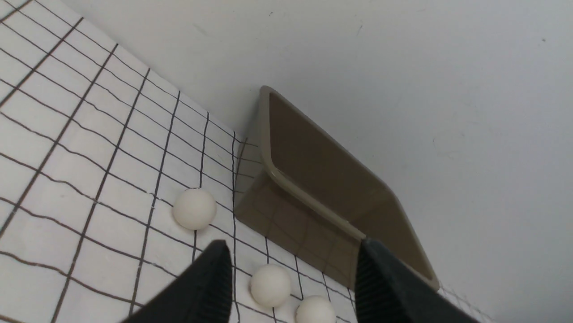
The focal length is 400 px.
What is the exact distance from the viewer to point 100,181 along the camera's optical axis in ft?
1.14

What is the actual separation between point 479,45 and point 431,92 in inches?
3.39

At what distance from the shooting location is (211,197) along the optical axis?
38.6 cm

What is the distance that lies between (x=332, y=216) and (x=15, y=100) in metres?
0.31

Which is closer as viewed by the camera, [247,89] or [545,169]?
[247,89]

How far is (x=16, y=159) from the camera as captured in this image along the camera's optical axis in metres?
0.30

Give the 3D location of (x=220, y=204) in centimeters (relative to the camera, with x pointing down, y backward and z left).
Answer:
(4.2, -45.2, 7.6)

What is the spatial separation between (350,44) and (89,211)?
1.268 ft

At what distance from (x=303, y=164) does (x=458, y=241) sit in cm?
37.3

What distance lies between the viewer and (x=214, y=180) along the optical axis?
18.81 inches

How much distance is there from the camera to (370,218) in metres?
0.66

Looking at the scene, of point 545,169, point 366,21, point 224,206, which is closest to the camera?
point 224,206

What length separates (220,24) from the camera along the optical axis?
1.701 feet

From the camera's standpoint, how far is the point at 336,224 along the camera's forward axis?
42.6cm

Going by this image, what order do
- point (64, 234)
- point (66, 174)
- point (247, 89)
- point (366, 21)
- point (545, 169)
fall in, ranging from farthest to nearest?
point (545, 169) → point (247, 89) → point (366, 21) → point (66, 174) → point (64, 234)

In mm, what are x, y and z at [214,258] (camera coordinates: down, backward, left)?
(23, -100, 18)

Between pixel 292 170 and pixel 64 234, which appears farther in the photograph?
pixel 292 170

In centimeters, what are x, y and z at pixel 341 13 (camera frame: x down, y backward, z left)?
(-19.7, -52.1, -6.9)

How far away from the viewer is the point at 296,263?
1.603ft

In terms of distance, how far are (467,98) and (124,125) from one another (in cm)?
47.6

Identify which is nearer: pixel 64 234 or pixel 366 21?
pixel 64 234

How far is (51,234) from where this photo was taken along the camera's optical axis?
0.28 m

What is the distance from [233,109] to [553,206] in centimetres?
60.7
